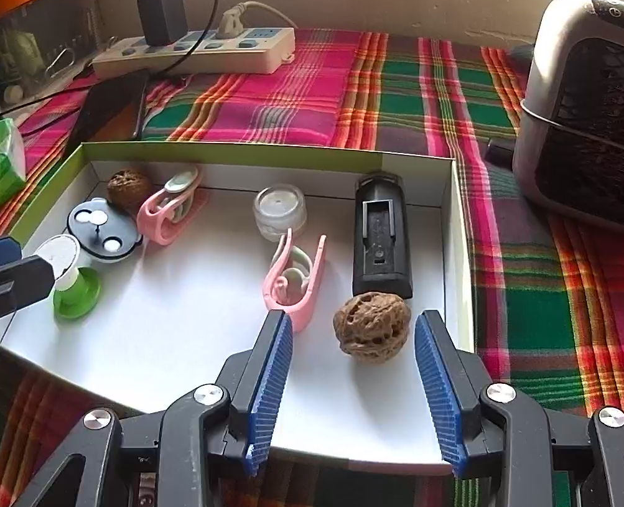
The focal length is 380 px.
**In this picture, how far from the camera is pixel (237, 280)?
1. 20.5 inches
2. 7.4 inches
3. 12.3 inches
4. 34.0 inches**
2.

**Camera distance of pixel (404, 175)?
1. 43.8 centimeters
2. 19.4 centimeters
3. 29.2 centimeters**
2.

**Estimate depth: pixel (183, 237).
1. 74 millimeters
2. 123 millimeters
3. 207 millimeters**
3.

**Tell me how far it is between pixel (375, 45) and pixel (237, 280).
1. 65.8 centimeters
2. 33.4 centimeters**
2.

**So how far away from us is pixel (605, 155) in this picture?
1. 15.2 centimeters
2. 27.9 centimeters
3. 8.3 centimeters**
1.

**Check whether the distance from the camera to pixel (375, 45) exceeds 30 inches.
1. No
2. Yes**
1.

